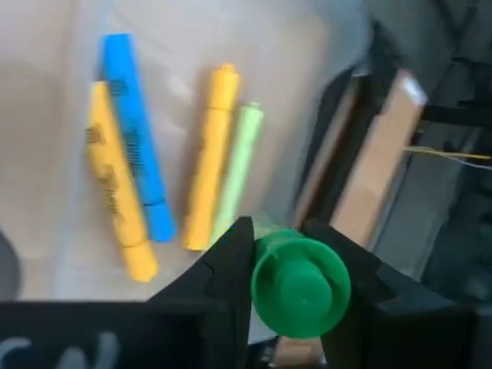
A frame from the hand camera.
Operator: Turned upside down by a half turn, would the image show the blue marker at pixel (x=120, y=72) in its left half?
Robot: No
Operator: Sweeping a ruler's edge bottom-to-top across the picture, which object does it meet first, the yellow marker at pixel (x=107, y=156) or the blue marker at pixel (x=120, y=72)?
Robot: The yellow marker
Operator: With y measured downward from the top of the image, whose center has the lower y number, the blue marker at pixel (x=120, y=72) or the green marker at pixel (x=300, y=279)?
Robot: The blue marker
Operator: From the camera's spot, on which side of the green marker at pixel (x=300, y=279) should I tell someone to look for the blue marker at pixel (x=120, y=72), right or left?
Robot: Left
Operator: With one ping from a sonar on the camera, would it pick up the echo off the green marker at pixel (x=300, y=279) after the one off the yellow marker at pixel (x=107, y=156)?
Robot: No
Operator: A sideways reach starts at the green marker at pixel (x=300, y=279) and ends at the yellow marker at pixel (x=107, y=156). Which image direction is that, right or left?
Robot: Left
